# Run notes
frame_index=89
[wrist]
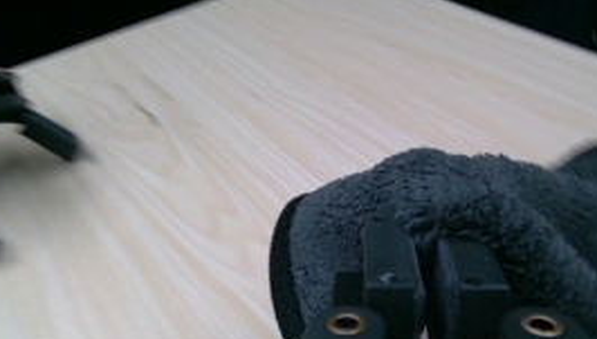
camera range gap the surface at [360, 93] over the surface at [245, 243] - 113 millimetres
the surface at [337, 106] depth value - 407 millimetres
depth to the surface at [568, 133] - 339 millimetres
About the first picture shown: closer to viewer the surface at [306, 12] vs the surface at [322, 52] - the surface at [322, 52]
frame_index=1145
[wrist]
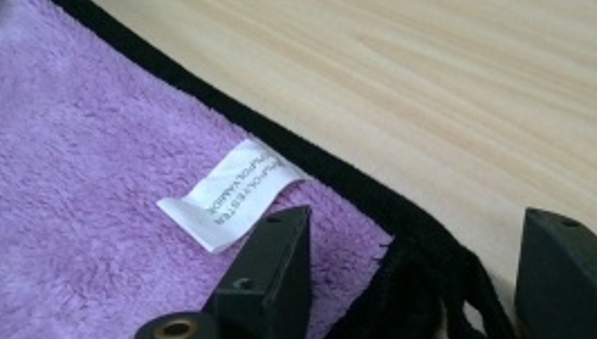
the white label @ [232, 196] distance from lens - 121 millimetres
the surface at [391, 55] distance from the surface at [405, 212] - 67 millimetres
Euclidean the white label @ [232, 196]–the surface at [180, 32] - 91 millimetres
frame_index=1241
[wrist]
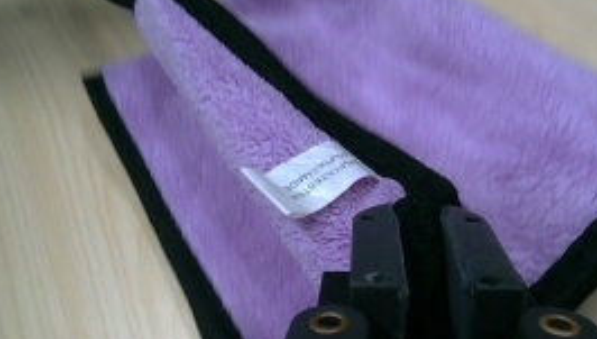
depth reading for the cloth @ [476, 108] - 148 millimetres
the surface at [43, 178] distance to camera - 223 millimetres
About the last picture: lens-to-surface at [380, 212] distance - 96 millimetres
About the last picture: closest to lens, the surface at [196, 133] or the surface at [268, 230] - the surface at [268, 230]
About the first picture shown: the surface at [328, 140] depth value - 373 millimetres
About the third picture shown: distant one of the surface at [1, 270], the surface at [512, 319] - the surface at [1, 270]
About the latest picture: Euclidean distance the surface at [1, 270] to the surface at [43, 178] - 44 millimetres
